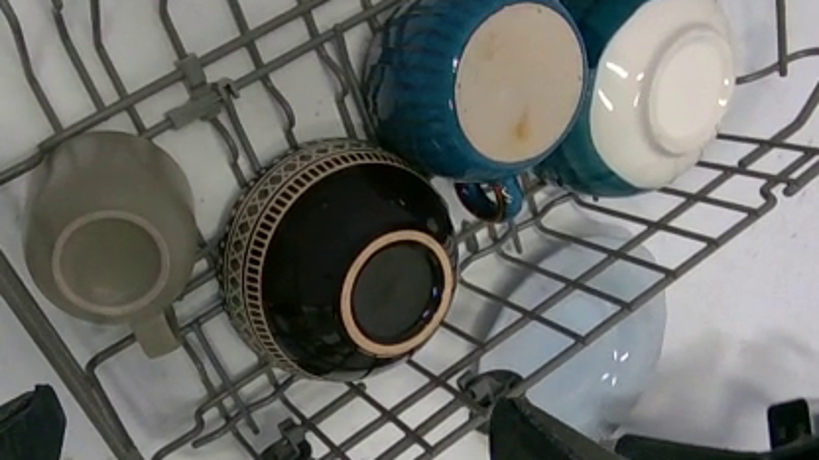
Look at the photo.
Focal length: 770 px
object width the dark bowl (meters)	0.096
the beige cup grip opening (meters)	0.060
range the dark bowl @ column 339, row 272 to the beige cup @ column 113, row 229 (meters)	0.090
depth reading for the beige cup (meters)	0.262
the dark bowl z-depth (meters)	0.303
